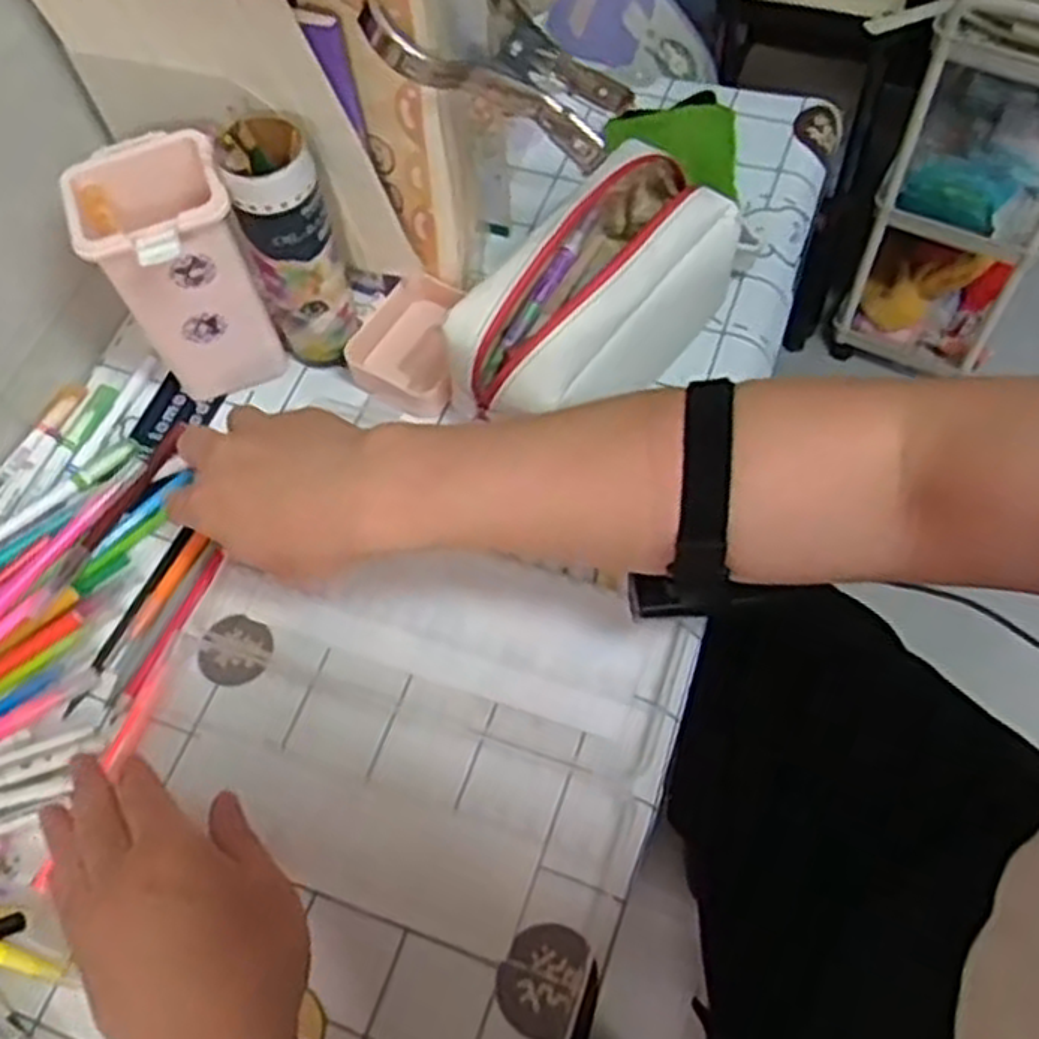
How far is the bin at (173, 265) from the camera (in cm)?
56.8
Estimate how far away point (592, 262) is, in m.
0.542
